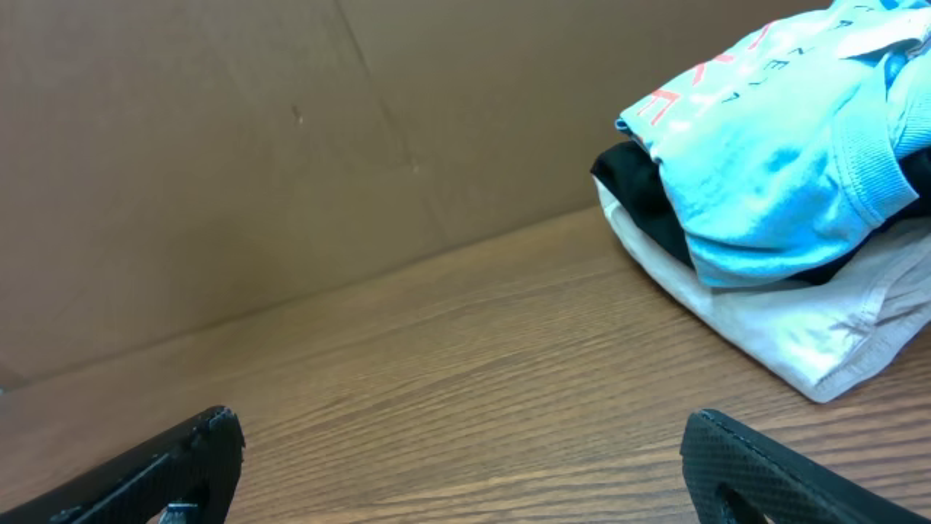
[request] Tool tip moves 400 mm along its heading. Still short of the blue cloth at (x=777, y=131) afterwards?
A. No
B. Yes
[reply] A.
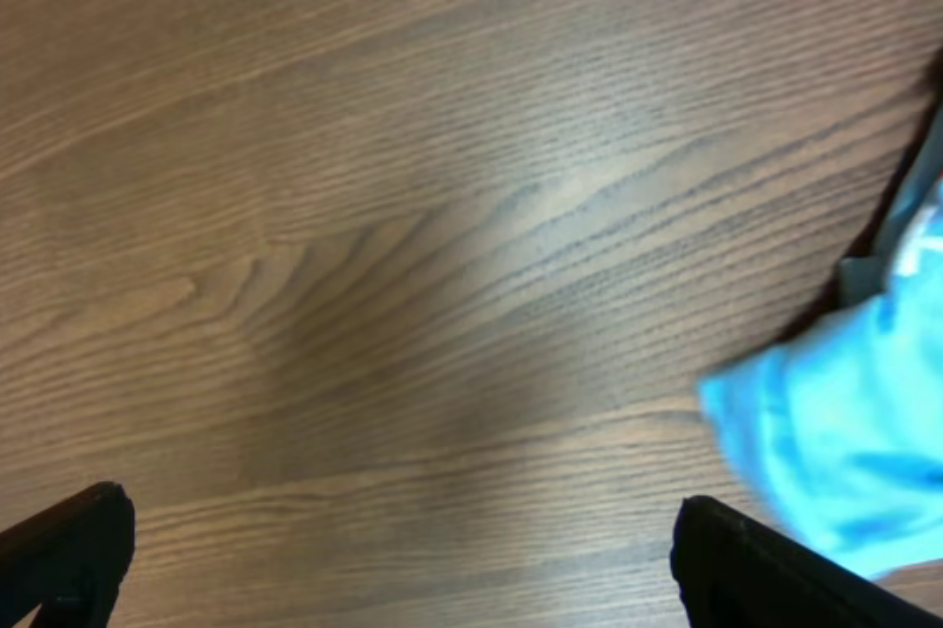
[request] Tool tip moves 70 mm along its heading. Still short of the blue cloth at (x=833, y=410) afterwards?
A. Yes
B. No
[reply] A.
